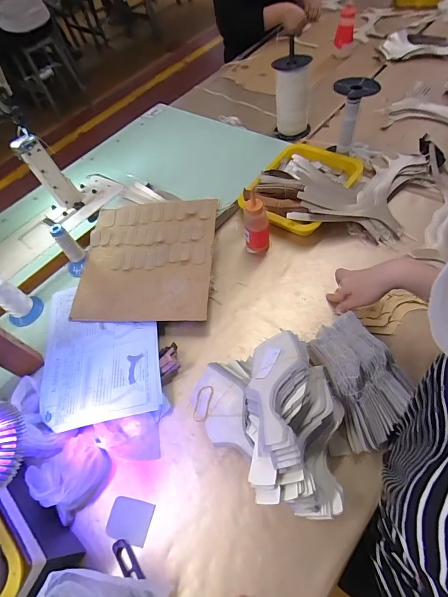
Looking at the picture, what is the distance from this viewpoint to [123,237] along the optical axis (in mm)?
712

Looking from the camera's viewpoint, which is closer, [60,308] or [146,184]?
[60,308]

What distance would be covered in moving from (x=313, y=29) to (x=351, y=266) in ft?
3.697

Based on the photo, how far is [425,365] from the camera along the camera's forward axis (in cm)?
52.1

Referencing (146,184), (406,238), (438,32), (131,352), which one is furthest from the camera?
(438,32)

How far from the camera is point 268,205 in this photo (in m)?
0.705

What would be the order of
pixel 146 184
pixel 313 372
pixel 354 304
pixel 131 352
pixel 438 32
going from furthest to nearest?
pixel 438 32 > pixel 146 184 > pixel 131 352 > pixel 354 304 > pixel 313 372

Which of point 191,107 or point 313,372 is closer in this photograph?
point 313,372

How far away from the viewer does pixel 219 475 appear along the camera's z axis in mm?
491

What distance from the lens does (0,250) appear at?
80.0cm

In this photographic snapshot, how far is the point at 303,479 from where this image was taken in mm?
375

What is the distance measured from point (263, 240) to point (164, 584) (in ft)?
1.851

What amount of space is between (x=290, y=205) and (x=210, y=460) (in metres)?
0.499

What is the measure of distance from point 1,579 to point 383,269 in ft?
2.011

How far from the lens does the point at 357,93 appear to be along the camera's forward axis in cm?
68.8

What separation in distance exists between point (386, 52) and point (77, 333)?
1.169m

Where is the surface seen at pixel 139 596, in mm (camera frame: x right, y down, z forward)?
(-103, 362, 406)

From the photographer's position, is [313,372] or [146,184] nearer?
[313,372]

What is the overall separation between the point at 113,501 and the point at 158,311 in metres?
0.306

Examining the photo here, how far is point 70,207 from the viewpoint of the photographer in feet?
2.636

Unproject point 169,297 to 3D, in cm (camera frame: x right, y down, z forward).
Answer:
(-10.4, -0.1, 63.1)

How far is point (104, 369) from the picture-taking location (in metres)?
0.578

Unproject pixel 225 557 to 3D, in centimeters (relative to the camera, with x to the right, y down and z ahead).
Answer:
(0.2, 33.9, 43.7)
